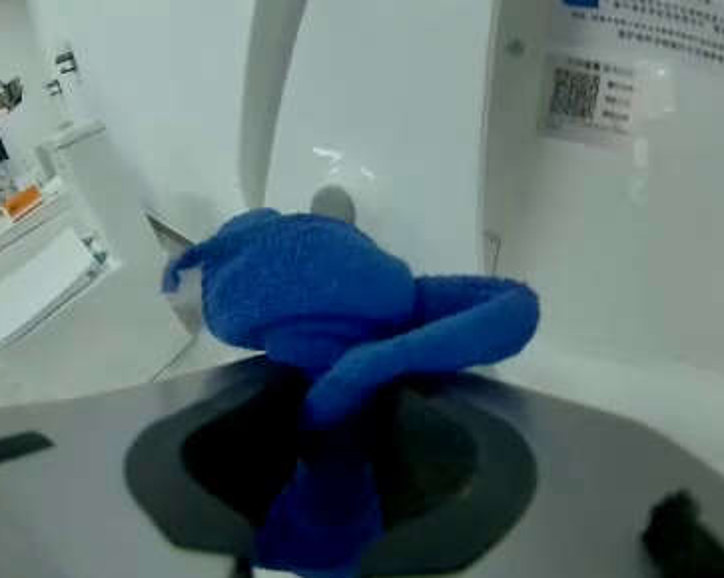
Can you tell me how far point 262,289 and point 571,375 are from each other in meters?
0.213

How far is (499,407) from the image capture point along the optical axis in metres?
0.075

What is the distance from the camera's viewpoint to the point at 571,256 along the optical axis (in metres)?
0.149

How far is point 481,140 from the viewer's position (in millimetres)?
140

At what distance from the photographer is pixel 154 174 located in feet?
3.310

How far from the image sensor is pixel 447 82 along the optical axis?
5.09 inches

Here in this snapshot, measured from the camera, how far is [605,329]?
0.528 ft

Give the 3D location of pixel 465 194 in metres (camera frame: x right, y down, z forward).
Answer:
(0.059, -0.051, 0.159)

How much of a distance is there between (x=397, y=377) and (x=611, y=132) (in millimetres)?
144

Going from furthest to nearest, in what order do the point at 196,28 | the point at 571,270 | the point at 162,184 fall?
the point at 162,184, the point at 196,28, the point at 571,270

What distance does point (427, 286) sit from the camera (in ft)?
0.330

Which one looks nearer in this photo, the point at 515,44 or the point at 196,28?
the point at 515,44

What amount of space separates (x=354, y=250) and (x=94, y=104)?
1920 mm

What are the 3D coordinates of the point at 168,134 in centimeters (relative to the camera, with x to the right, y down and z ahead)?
(-60.2, -45.1, 73.4)

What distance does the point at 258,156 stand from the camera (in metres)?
0.129

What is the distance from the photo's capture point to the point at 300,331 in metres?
0.096

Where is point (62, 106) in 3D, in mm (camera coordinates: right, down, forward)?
(-2641, -1418, 1573)

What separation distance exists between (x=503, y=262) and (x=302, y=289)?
0.128 m

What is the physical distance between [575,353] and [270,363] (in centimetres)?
19.2

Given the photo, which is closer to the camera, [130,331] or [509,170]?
[509,170]

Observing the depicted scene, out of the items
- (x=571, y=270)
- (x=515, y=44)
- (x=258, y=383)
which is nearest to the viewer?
(x=258, y=383)

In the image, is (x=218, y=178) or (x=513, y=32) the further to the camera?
(x=218, y=178)

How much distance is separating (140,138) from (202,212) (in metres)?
0.441
